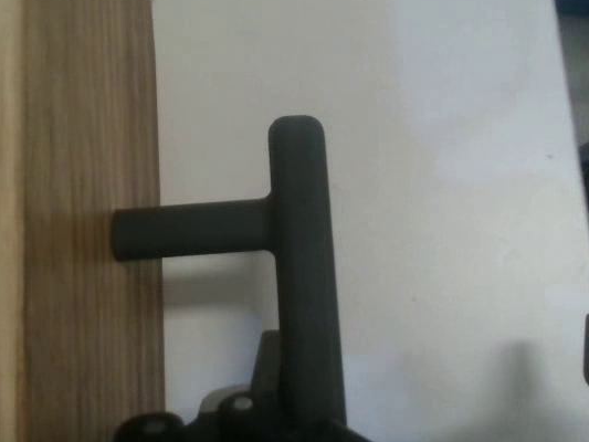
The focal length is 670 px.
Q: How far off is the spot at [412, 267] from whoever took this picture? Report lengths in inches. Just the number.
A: 9.1
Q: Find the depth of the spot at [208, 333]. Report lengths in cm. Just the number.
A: 23.2
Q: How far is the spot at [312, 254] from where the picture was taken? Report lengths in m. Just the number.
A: 0.152
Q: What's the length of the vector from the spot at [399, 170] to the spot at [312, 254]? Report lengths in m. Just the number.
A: 0.098
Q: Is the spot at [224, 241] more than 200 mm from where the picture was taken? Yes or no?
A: no
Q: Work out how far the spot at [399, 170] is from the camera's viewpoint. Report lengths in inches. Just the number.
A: 9.4
